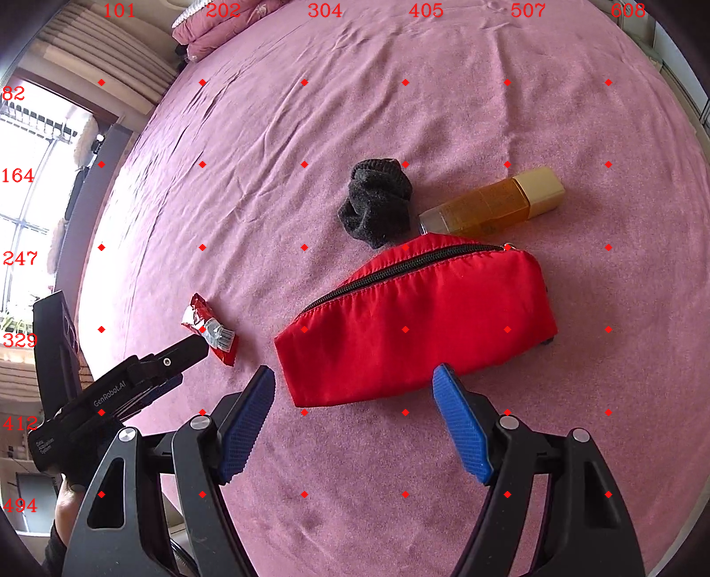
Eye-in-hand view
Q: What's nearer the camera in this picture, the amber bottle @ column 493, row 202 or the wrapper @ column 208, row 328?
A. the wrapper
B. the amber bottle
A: B
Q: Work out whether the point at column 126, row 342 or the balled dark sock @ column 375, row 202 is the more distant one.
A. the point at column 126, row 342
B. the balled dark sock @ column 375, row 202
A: A
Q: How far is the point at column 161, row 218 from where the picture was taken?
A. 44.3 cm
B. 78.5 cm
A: A
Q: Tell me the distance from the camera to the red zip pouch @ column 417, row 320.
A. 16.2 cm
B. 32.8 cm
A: A
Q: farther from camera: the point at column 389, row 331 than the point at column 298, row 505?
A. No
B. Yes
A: A
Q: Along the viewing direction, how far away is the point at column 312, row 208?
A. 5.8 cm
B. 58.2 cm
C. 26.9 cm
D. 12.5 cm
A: C
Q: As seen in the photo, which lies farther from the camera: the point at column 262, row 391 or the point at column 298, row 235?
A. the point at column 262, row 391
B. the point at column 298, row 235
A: B
